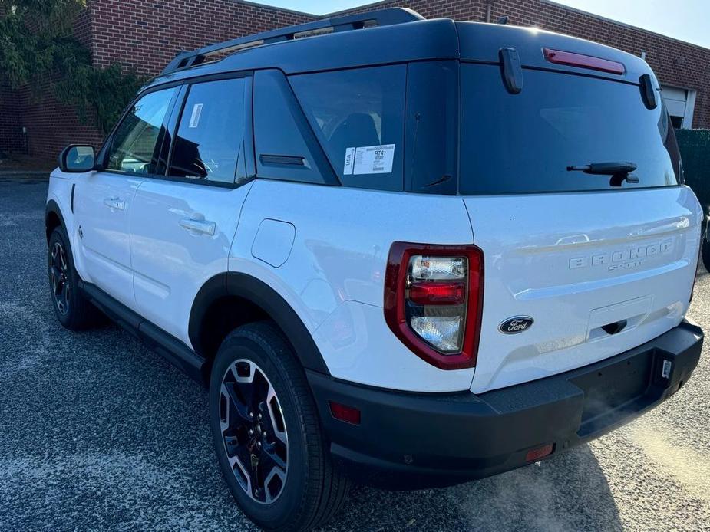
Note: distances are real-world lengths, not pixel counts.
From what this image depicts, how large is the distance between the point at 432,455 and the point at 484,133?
3.41 ft

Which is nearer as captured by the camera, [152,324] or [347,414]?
[347,414]

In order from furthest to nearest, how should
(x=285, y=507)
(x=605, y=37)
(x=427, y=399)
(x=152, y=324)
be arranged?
1. (x=605, y=37)
2. (x=152, y=324)
3. (x=285, y=507)
4. (x=427, y=399)

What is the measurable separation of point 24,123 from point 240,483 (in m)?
21.0

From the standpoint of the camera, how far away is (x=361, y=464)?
1.88 metres

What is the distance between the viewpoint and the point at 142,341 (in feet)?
10.5

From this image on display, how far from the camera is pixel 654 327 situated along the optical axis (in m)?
2.34

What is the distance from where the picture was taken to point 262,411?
7.44ft

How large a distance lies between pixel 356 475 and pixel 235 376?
743mm

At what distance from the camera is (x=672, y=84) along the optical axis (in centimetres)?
1619

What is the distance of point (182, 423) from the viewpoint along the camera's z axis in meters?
3.17

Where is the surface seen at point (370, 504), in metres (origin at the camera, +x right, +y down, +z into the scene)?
(0.07, 1.04, 2.51)

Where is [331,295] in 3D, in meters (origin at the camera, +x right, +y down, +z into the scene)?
(-0.07, 0.10, 1.85)

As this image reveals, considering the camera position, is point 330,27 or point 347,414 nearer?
point 347,414

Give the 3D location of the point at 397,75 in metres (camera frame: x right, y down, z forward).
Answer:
(0.14, -0.64, 1.93)

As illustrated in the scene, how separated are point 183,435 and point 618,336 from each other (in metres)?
2.20

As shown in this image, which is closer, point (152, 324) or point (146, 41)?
point (152, 324)

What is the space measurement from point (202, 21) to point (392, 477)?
15505mm

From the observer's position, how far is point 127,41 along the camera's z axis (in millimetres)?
14258

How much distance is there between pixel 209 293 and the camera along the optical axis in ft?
8.09

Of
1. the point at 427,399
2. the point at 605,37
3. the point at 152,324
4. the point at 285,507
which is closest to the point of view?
the point at 427,399

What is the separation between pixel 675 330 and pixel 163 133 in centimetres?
272

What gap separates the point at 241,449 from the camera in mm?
2467
